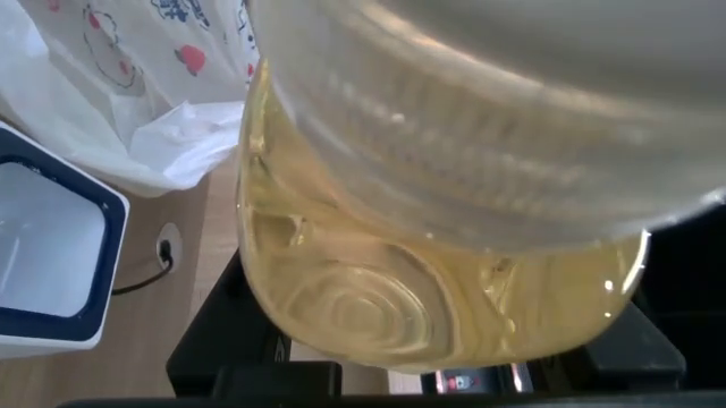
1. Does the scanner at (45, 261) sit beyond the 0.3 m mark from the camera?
no
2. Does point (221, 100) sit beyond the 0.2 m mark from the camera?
yes
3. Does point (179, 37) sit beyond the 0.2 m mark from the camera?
yes
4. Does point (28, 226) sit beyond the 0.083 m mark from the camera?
yes
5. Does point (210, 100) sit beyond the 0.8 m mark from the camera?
no
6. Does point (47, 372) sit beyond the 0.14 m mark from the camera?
yes
